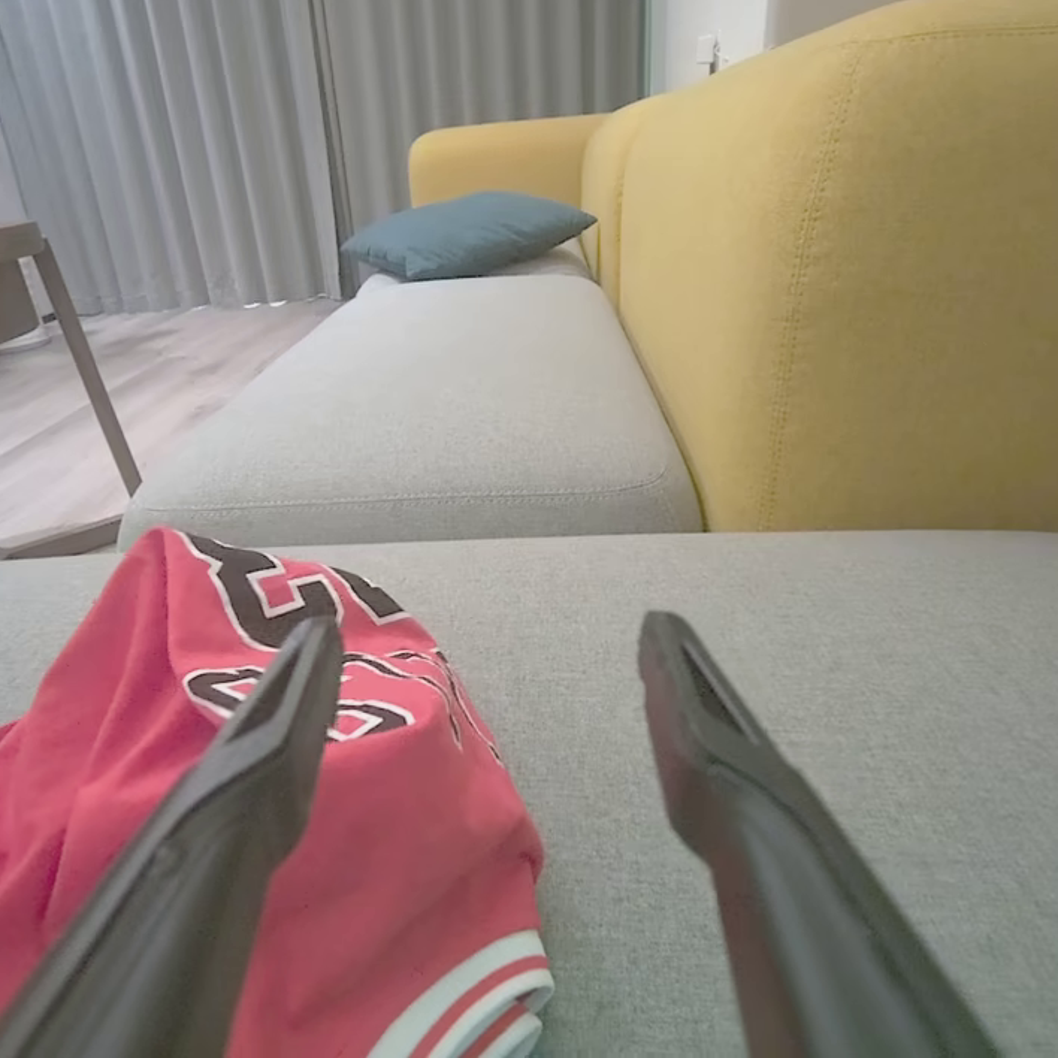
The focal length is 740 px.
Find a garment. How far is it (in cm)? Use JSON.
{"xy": [395, 970], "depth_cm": 18.6}
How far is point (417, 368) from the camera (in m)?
0.896
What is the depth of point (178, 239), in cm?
363.8
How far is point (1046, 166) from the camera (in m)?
0.442
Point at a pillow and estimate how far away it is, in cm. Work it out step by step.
Position in the image: (455, 238)
Opposite edges: (365, 261), (577, 209)
Size in the image = sqrt((577 - 365)**2 + (261 - 209)**2) = 218 px
True size ~ 51.1 cm
Distance from the camera = focal length * true size / size in the image = 740 * 51.1 / 218 = 173.5 cm
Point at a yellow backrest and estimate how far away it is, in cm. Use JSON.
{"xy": [913, 211], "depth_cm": 46.4}
